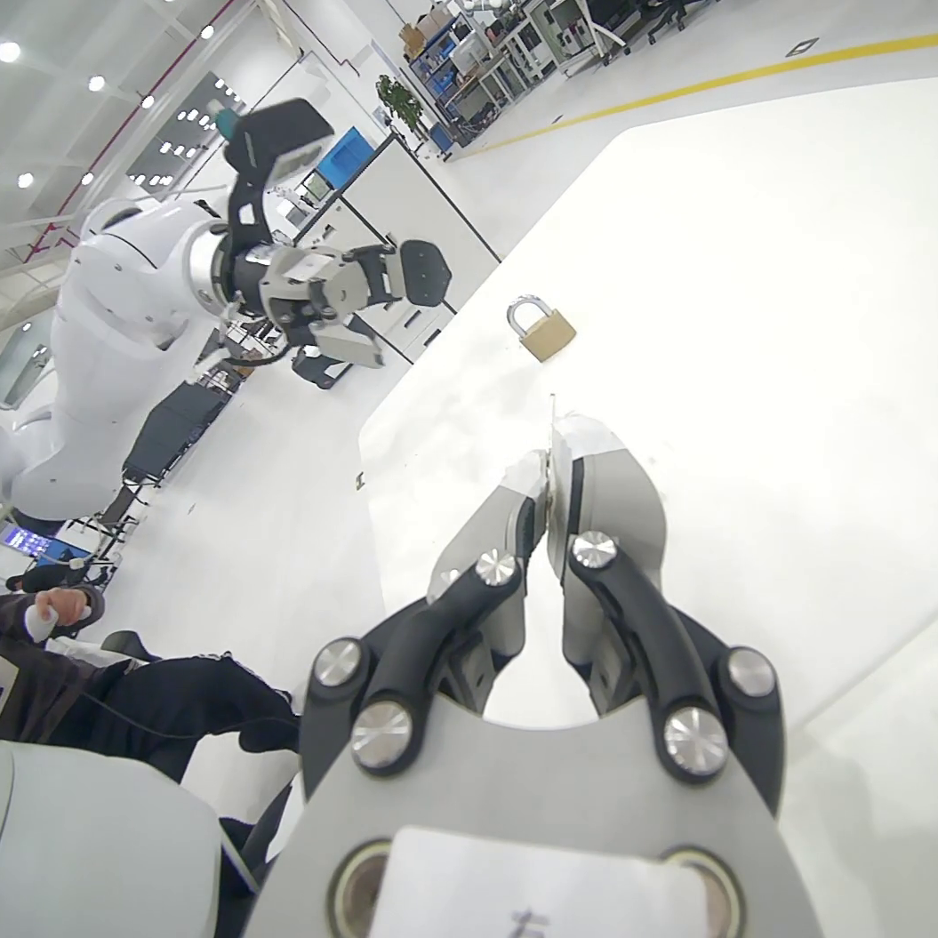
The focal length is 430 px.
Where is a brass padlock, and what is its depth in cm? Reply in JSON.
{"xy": [550, 332], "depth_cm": 39.4}
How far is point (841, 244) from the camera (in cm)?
25.4
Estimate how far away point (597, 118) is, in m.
3.44
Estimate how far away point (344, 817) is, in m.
0.05
